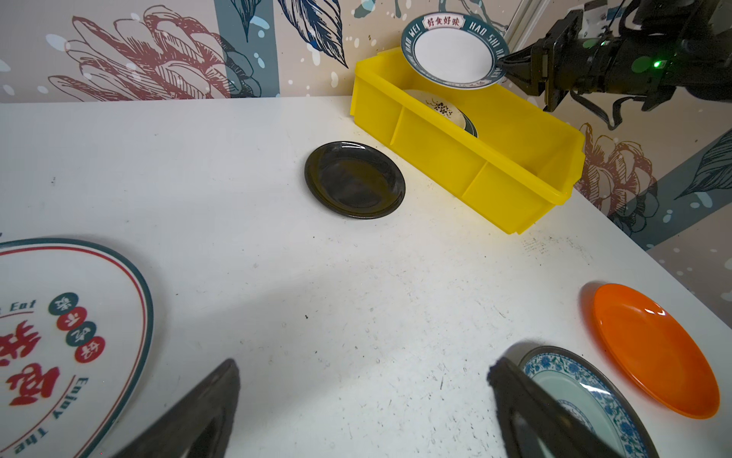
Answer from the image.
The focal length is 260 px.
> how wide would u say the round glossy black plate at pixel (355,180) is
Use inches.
5.9 in
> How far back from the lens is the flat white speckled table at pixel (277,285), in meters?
0.274 m or so.
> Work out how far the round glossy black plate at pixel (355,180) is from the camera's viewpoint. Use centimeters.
That's 39.0 cm.
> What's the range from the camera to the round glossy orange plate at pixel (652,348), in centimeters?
33.8 cm or so.
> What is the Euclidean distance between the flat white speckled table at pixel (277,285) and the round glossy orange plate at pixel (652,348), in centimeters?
I get 48.7 cm.
